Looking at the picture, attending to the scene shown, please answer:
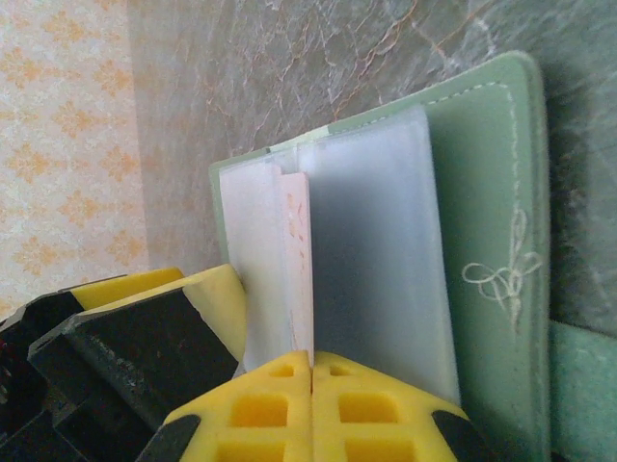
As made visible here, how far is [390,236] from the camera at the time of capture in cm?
8.4

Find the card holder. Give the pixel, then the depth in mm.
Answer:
[492,192], 64 mm

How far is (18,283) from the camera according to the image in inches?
22.01

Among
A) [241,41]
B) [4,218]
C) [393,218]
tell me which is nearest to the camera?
[393,218]

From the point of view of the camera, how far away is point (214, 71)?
210mm

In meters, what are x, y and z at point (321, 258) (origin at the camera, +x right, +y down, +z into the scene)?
(0.003, 0.009, 0.112)

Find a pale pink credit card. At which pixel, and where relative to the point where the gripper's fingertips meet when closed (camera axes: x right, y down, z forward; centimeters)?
(297, 242), offset (-0.4, -3.2, 0.1)

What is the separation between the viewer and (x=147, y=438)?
0.406 ft

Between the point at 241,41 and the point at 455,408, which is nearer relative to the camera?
the point at 455,408

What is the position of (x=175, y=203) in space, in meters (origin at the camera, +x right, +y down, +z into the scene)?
(-0.127, -0.023, 0.351)

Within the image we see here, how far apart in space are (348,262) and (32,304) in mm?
188

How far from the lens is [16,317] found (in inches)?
6.86

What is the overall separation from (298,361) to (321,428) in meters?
0.03

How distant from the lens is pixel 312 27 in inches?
4.55

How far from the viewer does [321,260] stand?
11.2 centimetres

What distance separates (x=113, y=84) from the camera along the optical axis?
0.62 m

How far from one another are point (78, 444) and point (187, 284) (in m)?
0.06

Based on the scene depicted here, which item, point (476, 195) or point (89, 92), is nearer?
point (476, 195)

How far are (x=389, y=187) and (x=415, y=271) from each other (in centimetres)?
1.9
